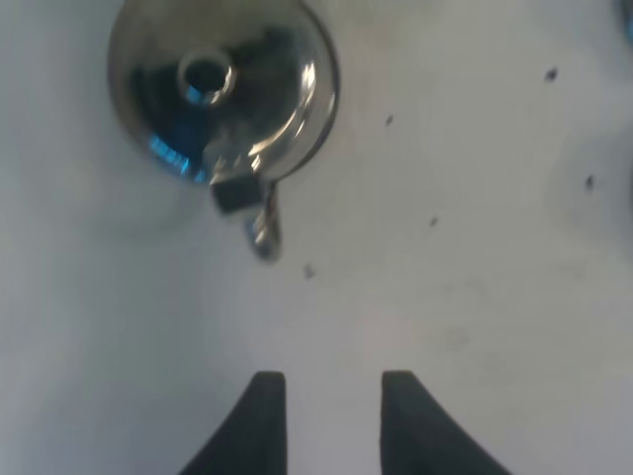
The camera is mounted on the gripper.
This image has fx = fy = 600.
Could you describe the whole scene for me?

A shiny, round metal object with a small ring on top sits near the upper left of a pale surface dotted with small dark specks. Two dark gripper fingers reach in from the bottom, and parts of other dark things show at the right edge. The picture is rather blurry.

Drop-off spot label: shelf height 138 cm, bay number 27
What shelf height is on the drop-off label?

The label gives a shelf height of 138 cm.

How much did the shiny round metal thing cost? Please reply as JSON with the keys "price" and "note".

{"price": null, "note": "The photo doesn't show what it cost, so I can't tell."}

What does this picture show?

It's a blurry view of a shiny round metal object on a pale, speckled surface, with two dark gripper fingers at the bottom.

Less than 29 centimetres from the camera: is that where the point located at x=223, y=94 is? Answer in JSON.

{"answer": true}

Between pixel x=55, y=146 and pixel x=574, y=341, how far is it? (Unit: centimeters) Answer in JSON.

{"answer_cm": 28.6}

Checking: how far is pixel x=574, y=341 from my camera right now? (Unit: centimeters) Answer in JSON.

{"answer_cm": 32.3}

